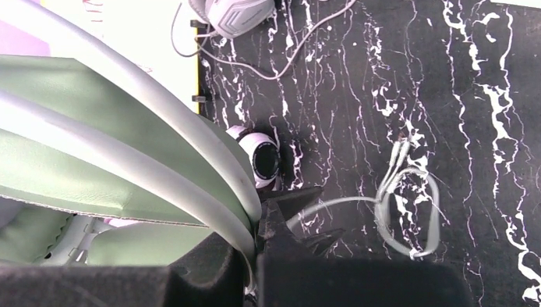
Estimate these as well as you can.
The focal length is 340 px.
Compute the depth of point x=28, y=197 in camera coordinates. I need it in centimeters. 9.2 cm
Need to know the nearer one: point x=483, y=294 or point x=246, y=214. point x=246, y=214
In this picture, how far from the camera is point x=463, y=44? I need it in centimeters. 38.0 cm
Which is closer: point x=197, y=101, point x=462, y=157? point x=462, y=157
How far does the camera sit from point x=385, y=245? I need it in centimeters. 51.6 cm
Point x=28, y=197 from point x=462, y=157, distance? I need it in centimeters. 43.7 cm
